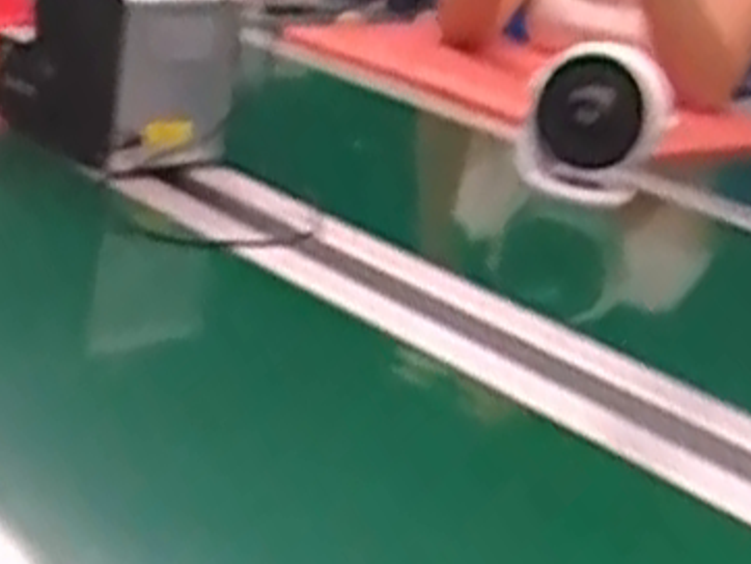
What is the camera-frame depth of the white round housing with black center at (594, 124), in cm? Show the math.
Edge pixels: (593, 41), (593, 207)
Actual size across the line of sight ≈ 15.2 cm
Size in the image = 207 - 41 = 166 px
Focal length ≈ 1410 px
Distance = focal length × actual size / size in the image = 1410 × 15.2 / 166 = 129.1 cm
